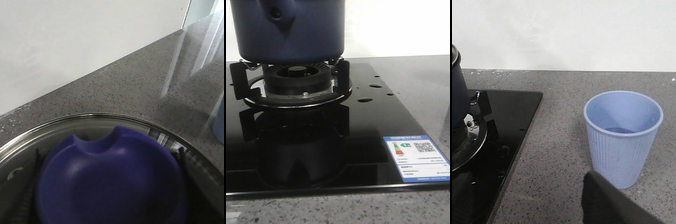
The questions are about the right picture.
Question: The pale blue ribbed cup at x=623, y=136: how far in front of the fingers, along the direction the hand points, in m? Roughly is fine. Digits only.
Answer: 0.14

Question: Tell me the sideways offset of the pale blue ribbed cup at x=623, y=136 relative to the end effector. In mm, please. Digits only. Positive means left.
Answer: -93

